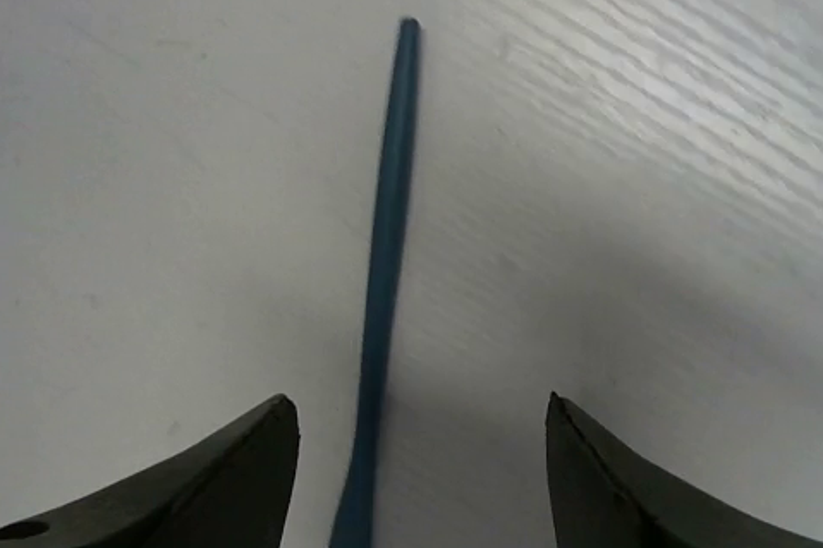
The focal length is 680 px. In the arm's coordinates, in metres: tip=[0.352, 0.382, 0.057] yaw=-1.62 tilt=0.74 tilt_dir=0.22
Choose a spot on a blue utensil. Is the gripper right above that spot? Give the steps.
Blue utensil: pixel (351, 538)
Going straight down, the gripper lands at: (461, 372)
Offset right in the image ≈ -0.035 m
Offset up in the image ≈ -0.056 m
Image right, in the arm's axes = (cos(yaw), sin(yaw)) = (cos(-1.62), sin(-1.62)) = (-0.049, -0.999)
Image up, in the arm's axes = (-sin(yaw), cos(yaw)) = (0.999, -0.049)
Move = offset right · image right + offset up · image up = -0.035 · (-0.049, -0.999) + (-0.056) · (0.999, -0.049) = (-0.054, 0.038) m
New position = tip + move = (0.352, 0.382) + (-0.054, 0.038) = (0.298, 0.420) m
Length of the move = √((-0.054)² + 0.038²) = 0.066 m
Lined up (within 0.02 m)? 0.066 ≥ 0.02, so no
